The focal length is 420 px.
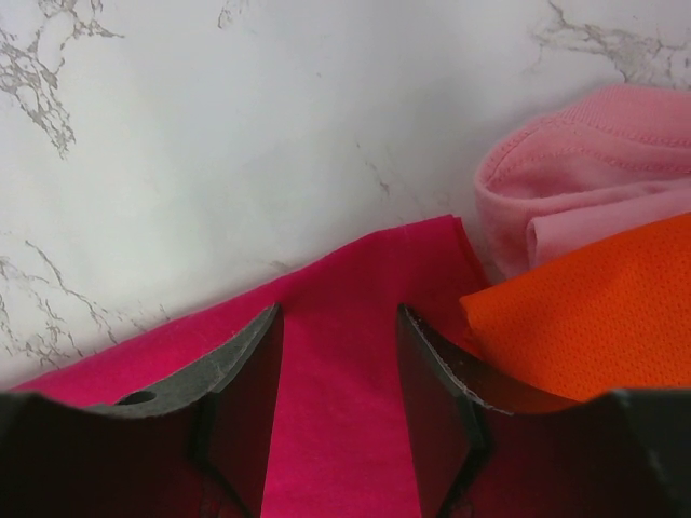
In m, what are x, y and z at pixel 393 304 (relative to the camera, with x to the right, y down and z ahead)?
(0.018, 0.016, 0.151)

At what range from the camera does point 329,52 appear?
0.143 metres

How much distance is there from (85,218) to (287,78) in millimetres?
107

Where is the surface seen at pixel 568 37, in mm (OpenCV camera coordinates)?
(68, -67, 126)

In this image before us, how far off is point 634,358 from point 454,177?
2.91 inches

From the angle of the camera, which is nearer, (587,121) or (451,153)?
(587,121)

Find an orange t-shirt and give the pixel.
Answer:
(605, 302)

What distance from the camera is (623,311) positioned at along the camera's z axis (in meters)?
0.096

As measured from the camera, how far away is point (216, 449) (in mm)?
73

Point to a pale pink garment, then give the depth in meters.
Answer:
[588,162], 0.121 meters

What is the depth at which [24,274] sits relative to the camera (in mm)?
194

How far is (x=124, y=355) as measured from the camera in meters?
0.181

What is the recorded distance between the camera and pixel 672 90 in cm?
12.2

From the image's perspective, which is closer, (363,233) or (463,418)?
(463,418)

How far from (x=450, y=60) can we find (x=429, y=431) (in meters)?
0.111

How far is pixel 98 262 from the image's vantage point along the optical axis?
18.3cm

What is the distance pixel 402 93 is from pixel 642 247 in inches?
3.33

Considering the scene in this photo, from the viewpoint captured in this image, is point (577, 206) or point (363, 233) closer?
point (577, 206)

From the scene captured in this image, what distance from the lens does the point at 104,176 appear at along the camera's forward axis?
0.568ft
